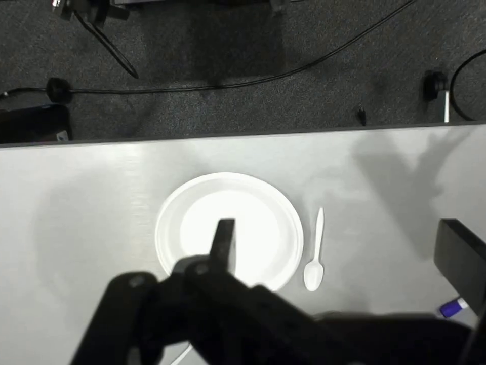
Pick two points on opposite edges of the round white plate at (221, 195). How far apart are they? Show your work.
True size ≈ 22.0 cm
Edge pixels: (158, 217), (302, 239)
Size in pixels = √((302 − 158)² + (239 − 217)²) = 146 px
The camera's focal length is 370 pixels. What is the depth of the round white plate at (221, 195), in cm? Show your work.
Distance from the camera = focal length × true size ÷ size in pixels = 370 × 22.0 ÷ 146 = 55.8 cm
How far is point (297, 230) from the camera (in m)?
0.567
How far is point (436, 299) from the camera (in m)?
0.625
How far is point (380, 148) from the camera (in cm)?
53.7
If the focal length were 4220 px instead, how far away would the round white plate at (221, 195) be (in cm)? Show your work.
Distance from the camera = focal length × true size ÷ size in pixels = 4220 × 22.0 ÷ 146 = 635.9 cm
